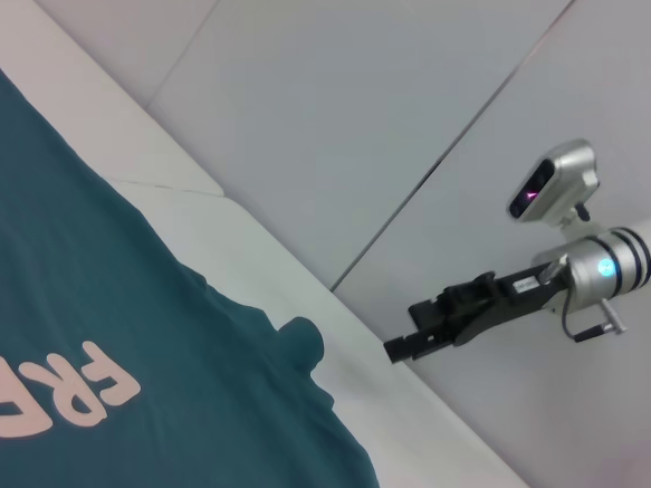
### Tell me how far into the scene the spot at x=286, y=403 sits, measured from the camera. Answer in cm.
About 51.4 cm.

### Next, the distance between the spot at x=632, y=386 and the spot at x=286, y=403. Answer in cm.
About 45.0 cm.

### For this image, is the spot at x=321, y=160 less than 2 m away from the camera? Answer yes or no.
Yes.

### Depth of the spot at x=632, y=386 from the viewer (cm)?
About 76.9 cm.

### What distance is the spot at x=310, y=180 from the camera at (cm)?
About 89.1 cm.

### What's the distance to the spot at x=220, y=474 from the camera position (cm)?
About 40.8 cm.

